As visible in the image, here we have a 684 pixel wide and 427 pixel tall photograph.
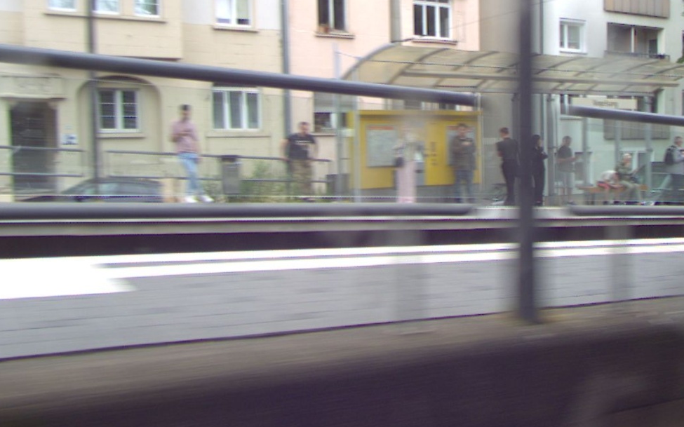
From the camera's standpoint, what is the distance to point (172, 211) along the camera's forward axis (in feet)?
35.1

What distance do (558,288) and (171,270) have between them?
186cm

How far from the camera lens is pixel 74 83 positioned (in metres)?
20.9

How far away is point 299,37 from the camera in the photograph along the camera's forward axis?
23763 mm

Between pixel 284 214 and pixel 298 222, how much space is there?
84 cm

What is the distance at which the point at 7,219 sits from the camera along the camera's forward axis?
9654 mm

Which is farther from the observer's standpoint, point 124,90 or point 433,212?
point 124,90

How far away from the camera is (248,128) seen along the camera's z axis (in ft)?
75.8

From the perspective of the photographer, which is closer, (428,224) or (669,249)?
(669,249)

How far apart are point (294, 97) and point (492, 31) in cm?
2137

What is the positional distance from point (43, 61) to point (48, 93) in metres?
0.89

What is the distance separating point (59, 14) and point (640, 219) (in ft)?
54.3

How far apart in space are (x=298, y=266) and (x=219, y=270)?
0.46 m

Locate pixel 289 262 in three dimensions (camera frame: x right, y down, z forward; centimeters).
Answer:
(-28, 25, 376)

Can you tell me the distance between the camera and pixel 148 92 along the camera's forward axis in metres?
21.9

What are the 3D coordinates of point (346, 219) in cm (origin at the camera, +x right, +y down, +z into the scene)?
(9, 9, 1215)

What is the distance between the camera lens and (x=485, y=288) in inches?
128

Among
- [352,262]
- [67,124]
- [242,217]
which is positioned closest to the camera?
[352,262]

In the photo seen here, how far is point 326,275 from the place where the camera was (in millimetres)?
3385

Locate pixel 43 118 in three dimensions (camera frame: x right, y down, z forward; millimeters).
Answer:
(-9271, -2851, 21739)

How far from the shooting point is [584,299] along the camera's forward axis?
317 cm

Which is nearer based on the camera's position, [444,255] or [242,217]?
[444,255]

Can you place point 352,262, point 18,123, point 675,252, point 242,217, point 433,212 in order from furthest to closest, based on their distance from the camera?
point 18,123
point 433,212
point 242,217
point 675,252
point 352,262
